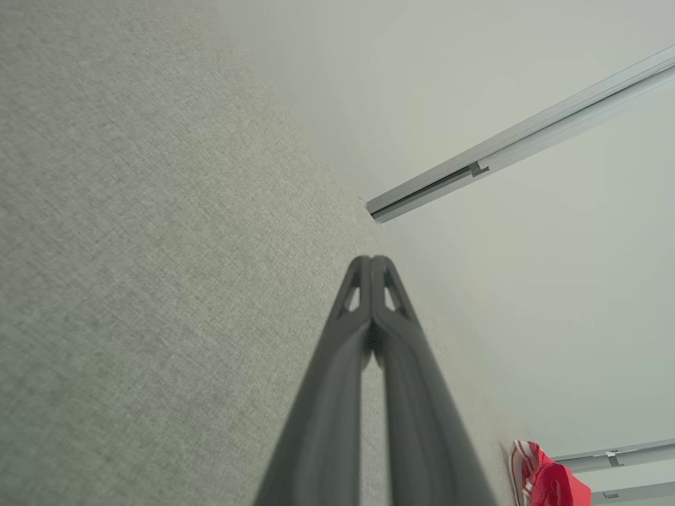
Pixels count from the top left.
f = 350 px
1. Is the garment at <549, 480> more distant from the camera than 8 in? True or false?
true
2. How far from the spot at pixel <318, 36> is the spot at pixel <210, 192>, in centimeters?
Straight line: 51.9 cm.
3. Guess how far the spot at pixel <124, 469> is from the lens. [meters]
It's roughly 0.148 m from the lens.
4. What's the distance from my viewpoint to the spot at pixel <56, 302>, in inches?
Approximately 5.9 in.
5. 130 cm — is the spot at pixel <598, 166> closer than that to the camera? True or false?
true
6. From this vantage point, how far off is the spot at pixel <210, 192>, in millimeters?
Looks like 233 mm.
